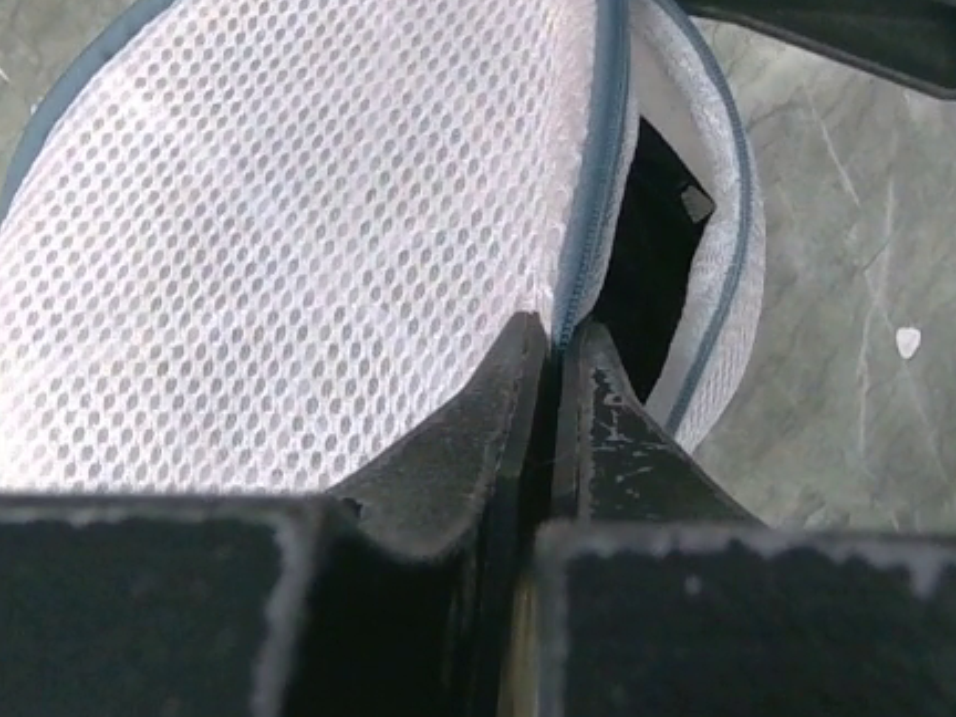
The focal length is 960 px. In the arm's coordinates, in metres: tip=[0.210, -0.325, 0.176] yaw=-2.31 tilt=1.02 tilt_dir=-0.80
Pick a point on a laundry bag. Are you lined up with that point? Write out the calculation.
Laundry bag: pixel (344, 147)
Going straight down, the gripper lands at: (532, 341)
Offset right in the image ~ -0.039 m
Offset up in the image ~ 0.034 m
Image right, in the arm's axes = (cos(yaw), sin(yaw)) = (cos(-2.31), sin(-2.31)) = (-0.674, -0.739)
Image up, in the arm's axes = (-sin(yaw), cos(yaw)) = (0.739, -0.674)
Move = offset right * image right + offset up * image up = -0.039 * (-0.674, -0.739) + 0.034 * (0.739, -0.674) = (0.051, 0.006) m
New position = tip + move = (0.210, -0.325) + (0.051, 0.006) = (0.261, -0.319) m
Distance to move = sqrt(0.051**2 + 0.006**2) = 0.051 m
Lined up (within 0.02 m)? 0.051 >= 0.02, so no
